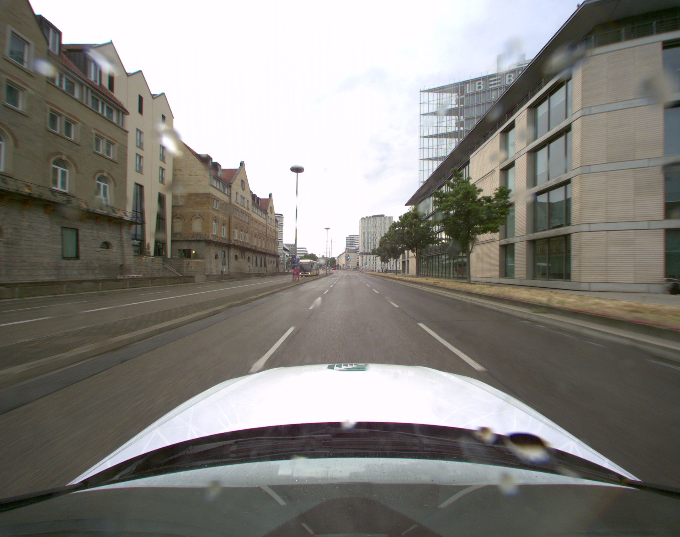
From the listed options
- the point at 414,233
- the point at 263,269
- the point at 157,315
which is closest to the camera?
the point at 157,315

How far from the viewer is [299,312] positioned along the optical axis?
9130 mm

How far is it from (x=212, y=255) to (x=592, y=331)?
41.6 m

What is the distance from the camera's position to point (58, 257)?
59.2 feet

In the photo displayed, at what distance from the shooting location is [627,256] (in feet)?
50.2

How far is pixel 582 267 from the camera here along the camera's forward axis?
1609 cm

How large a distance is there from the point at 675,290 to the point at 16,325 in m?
28.2

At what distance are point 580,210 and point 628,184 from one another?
8.68 feet

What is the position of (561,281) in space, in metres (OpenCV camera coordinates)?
(15.44, 1.02, 18.14)

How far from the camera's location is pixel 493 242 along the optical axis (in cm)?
2593

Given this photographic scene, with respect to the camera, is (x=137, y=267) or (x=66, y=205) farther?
(x=137, y=267)

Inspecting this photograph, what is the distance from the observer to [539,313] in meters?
7.18

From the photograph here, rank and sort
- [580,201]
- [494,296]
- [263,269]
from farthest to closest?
[263,269]
[580,201]
[494,296]

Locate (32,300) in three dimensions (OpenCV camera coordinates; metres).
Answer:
(-16.03, 1.70, 13.06)

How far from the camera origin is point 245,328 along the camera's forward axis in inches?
263

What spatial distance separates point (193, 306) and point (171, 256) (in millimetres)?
34473

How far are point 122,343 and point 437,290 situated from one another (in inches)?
590

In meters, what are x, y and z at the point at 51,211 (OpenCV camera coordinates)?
(-19.72, -3.67, 17.07)

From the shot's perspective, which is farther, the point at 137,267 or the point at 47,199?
the point at 137,267

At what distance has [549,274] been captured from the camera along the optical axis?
19.2 metres

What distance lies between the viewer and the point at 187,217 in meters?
38.2

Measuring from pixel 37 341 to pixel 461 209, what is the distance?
20.7 m
